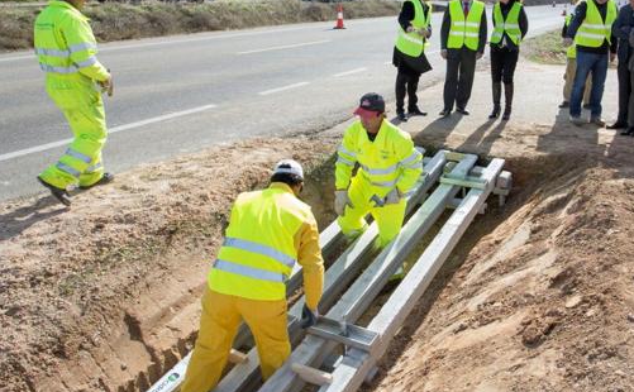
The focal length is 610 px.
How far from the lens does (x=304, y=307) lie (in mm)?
4624

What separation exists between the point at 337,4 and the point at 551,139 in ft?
72.8

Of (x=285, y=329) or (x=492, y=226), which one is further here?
(x=492, y=226)

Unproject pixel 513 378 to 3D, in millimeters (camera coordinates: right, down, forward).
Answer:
(1062, 990, 3270)

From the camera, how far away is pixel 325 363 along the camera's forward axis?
496 cm

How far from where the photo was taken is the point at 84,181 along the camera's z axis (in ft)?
19.4

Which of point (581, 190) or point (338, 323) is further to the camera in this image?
point (581, 190)

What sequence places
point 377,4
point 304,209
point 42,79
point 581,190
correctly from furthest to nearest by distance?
point 377,4 > point 42,79 > point 581,190 > point 304,209

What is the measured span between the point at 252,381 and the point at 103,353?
3.64 feet

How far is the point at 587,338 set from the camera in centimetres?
332

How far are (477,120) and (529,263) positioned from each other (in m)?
4.21

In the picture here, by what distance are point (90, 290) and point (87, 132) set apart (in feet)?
5.35

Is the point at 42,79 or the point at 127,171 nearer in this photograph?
the point at 127,171

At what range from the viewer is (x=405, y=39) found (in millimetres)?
7998

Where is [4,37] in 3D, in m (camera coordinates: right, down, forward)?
(-7.40, -3.77, 14.59)

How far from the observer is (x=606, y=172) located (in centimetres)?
590

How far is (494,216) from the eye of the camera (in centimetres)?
694

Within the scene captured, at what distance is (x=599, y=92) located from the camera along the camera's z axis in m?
8.18

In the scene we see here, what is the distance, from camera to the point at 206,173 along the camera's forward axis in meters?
6.36

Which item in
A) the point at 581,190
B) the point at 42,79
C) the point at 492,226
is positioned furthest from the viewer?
the point at 42,79

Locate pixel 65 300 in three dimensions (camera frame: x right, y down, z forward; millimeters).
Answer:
(-1843, 764, 4503)

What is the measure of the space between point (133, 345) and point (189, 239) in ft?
3.84

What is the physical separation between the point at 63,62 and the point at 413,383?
396cm
